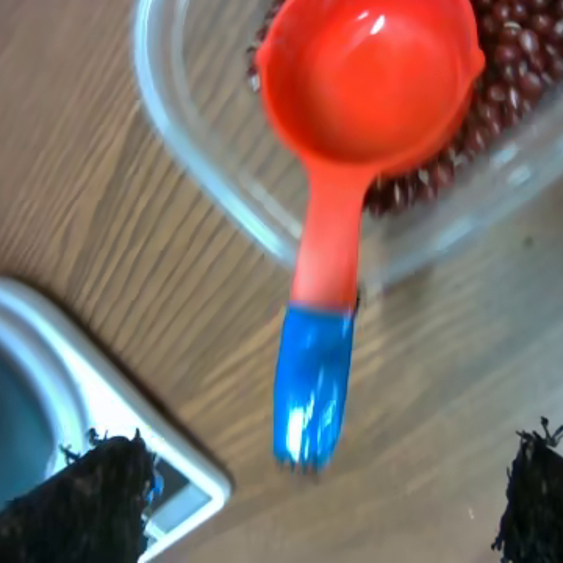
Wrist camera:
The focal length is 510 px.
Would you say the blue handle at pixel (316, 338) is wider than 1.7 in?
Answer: no
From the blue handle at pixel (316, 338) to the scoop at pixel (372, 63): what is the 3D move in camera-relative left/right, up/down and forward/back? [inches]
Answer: 0.7 right, 3.5 up, 0.5 forward
